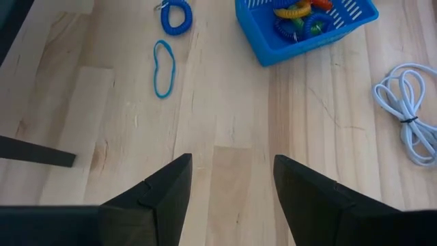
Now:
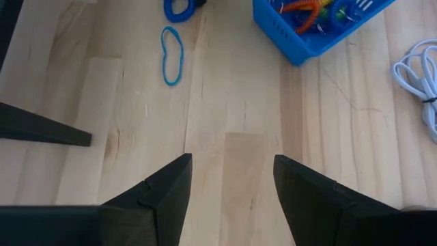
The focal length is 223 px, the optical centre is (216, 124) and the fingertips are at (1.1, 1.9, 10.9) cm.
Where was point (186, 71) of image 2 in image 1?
[177, 84]
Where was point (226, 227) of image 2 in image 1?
[212, 239]
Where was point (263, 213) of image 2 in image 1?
[250, 227]
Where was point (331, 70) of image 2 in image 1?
[317, 88]
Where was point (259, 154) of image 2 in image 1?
[246, 167]
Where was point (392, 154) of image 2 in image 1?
[374, 171]
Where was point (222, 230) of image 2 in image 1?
[208, 244]
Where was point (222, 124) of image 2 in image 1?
[211, 137]
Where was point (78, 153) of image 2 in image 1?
[60, 172]
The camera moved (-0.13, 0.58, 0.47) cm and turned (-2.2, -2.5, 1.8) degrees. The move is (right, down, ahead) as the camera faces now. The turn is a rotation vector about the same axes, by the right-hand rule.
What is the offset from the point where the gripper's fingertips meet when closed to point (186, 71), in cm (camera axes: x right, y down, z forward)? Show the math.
Same point in image 1: (177, 84)
Lens distortion: small
Without the rotation = (177, 84) rotated by (2.2, 2.5, -1.8) degrees = (185, 76)
Parallax in y = 76 − 71 = 5 px, too small to triangulate
Estimated depth ≈ 27.9 cm
Right of the camera = (x − centre x) × depth ÷ focal length = (186 − 216) × 27.9 ÷ 223 = -3.8 cm
Down from the camera = (y − centre y) × depth ÷ focal length = (71 − 124) × 27.9 ÷ 223 = -6.6 cm
From the fingertips = (right, down, depth) − fingertips = (-3.8, -6.6, 27.9) − (1.1, 1.9, 10.9) = (-4.9, -8.5, 17.0) cm
Between the fingers? no
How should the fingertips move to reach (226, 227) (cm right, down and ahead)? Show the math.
Same point in image 1: (212, 239)
Lens distortion: small
Without the rotation = (212, 239) rotated by (2.2, 2.5, -1.8) degrees = (225, 228)
Parallax in x = 225 − 226 = -1 px, too small to triangulate
Estimated depth ≈ 24.1 cm
Right of the camera = (x − centre x) × depth ÷ focal length = (226 − 216) × 24.1 ÷ 223 = 1.1 cm
Down from the camera = (y − centre y) × depth ÷ focal length = (227 − 124) × 24.1 ÷ 223 = 11.1 cm
From the fingertips = (right, down, depth) − fingertips = (1.1, 11.1, 24.1) − (1.1, 1.9, 10.9) = (0.0, 9.2, 13.2) cm
Between the fingers? no
